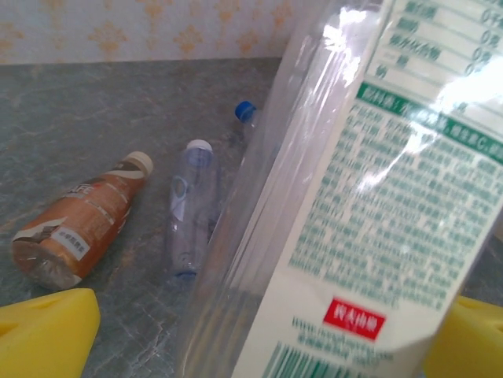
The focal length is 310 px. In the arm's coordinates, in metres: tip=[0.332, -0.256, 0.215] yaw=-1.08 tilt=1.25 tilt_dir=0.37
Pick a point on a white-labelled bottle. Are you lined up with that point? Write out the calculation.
White-labelled bottle: pixel (369, 197)
Spot straight below the gripper: (251, 304)
Error right in the image ≈ 0.008 m
Error up in the image ≈ 0.002 m
Image right, in the arm's axes = (cos(yaw), sin(yaw)) = (cos(-1.08), sin(-1.08)) = (0.471, -0.882)
Image up, in the arm's axes = (-sin(yaw), cos(yaw)) = (0.882, 0.471)
Move = error right × image right + error up × image up = 0.008 × (0.471, -0.882) + 0.002 × (0.882, 0.471) = (0.006, -0.006) m
New position = tip + move = (0.332, -0.256) + (0.006, -0.006) = (0.338, -0.262) m
Length of the move = √(0.006² + (-0.006)²) = 0.008 m
Lined up (within 0.02 m)? 0.008 < 0.02, so yes
